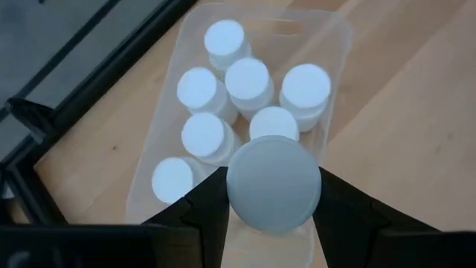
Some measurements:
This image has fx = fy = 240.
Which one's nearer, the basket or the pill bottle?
pill bottle

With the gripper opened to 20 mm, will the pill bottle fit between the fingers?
no

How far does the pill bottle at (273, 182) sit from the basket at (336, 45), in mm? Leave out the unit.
228

